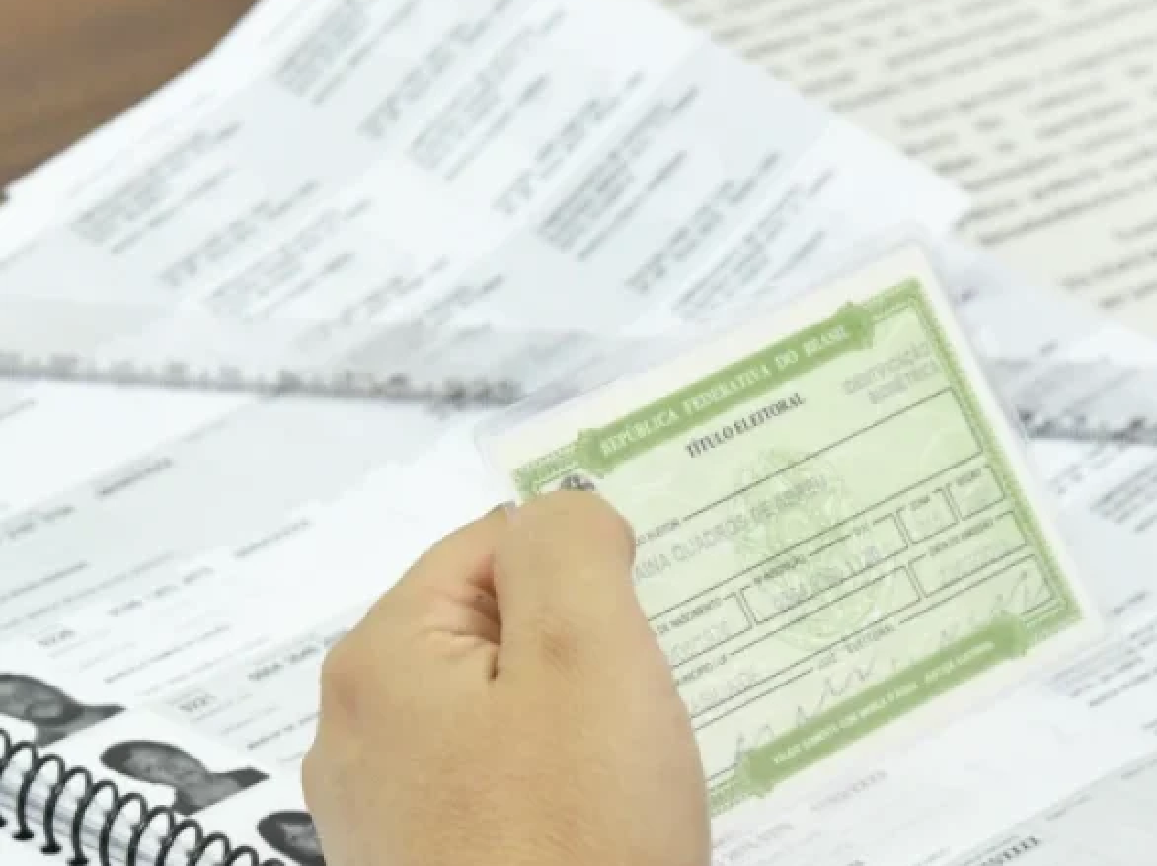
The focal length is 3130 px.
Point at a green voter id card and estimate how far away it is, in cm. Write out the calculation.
Pixel: (816, 521)
Endpoints: (597, 391), (1047, 657)
Size in the image = √((1047 − 597)² + (657 − 391)²) = 523 px
Real size ≈ 9.3 cm
Distance from the camera = focal length × real size / size in the image = 3130 × 9.3 / 523 = 55.7 cm
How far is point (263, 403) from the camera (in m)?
0.639
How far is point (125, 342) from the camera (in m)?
0.646
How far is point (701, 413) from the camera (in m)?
0.547
